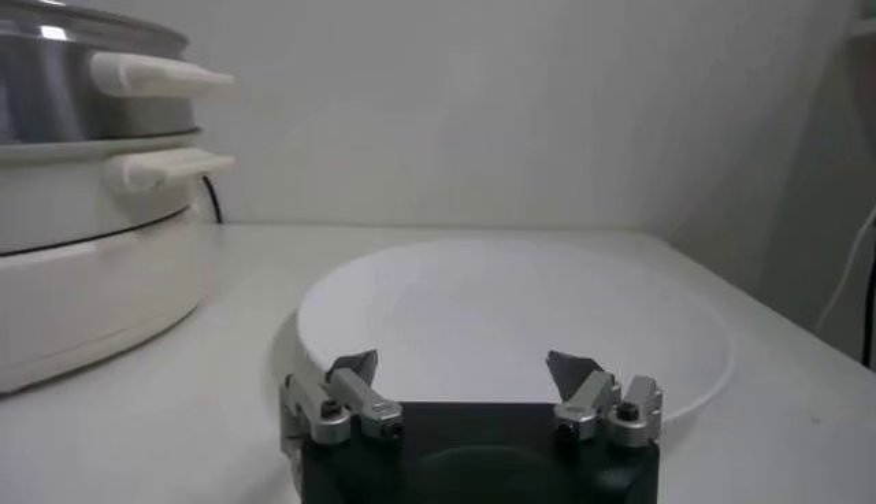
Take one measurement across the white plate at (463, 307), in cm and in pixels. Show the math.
Physical size ≈ 29.8 cm
Edges: (300, 307), (732, 340)
Size in pixels = √((732 - 300)² + (340 - 307)²) = 433 px
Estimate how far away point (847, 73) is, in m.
0.597
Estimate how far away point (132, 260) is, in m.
0.309
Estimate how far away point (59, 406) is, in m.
0.267
